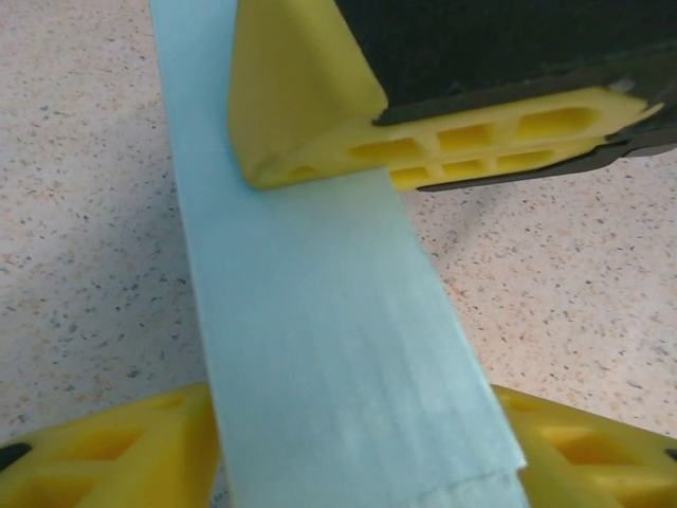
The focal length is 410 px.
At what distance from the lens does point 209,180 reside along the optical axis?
80mm

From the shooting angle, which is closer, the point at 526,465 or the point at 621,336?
the point at 526,465

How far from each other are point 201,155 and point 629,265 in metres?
0.23

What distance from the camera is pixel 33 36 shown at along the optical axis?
281mm

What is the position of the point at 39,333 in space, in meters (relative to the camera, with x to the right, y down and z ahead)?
(-0.125, 0.034, 0.171)

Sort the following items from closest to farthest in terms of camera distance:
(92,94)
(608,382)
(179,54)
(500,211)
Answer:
(179,54), (608,382), (500,211), (92,94)

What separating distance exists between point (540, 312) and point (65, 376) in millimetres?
211

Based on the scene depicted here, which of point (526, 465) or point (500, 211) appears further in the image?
point (500, 211)

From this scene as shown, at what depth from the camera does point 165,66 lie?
3.79 inches

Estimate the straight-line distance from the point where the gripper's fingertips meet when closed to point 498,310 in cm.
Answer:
13.0

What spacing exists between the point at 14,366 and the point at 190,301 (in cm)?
7.1

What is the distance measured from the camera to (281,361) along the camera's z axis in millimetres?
66

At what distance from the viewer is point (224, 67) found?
0.09 m

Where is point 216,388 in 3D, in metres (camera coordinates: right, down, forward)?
(-0.019, 0.021, 0.065)

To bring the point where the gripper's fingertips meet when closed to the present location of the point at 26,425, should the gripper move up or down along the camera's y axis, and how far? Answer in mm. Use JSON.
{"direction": "down", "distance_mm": 30}

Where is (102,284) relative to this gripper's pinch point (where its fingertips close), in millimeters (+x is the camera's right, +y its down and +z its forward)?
(-109, -20, 93)

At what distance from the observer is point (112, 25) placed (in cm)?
29.7

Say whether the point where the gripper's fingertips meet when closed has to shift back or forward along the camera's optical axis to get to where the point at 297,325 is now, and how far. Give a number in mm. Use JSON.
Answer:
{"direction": "back", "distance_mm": 25}

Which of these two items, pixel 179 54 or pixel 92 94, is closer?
pixel 179 54

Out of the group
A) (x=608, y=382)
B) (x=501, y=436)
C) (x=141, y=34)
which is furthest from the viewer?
(x=141, y=34)

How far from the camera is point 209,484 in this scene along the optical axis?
86 millimetres

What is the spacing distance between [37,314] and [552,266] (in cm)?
24.6

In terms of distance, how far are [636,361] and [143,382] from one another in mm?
218

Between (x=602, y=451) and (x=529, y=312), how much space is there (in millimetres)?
139

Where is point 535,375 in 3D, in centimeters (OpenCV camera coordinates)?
(8.8, 5.4, 18.1)

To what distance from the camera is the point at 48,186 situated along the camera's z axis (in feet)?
0.70

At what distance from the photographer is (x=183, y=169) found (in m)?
0.08
